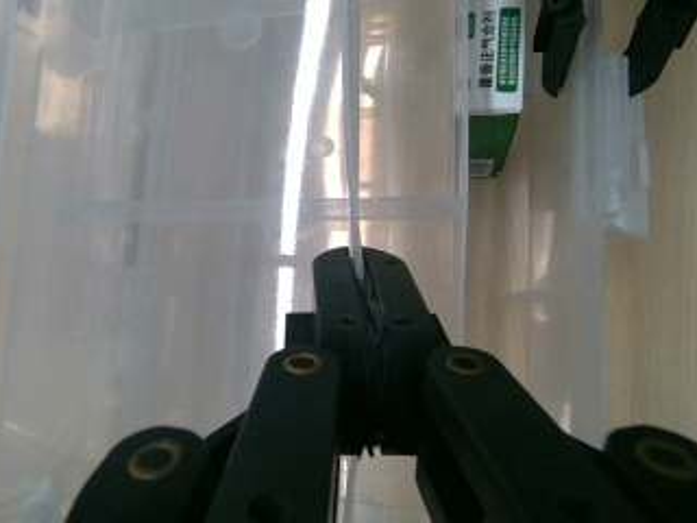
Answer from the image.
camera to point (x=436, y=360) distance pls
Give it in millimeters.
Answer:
Approximately 76 millimeters
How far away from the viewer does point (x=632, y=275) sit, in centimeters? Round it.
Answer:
Approximately 27 centimeters
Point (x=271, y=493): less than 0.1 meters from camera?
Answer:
Yes
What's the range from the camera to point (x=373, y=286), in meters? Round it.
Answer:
Approximately 0.10 meters
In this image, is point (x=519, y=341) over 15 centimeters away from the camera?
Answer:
Yes
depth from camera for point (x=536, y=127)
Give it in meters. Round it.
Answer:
Approximately 0.28 meters
